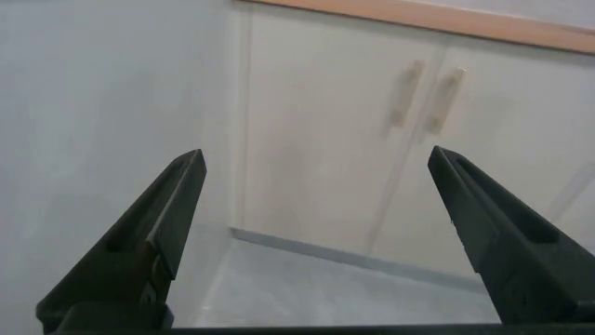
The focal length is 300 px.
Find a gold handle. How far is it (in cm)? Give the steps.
Location: (414, 75)
Endpoints: (397, 126), (419, 60)
Apparent size = sqrt((419 - 397)^2 + (126 - 60)^2) = 70 px
Actual size ≈ 14.7 cm
Depth = focal length * actual size / apparent size = 300 * 14.7 / 70 = 63.0 cm
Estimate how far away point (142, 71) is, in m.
0.449
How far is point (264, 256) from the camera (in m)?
1.031
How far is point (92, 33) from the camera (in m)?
0.324
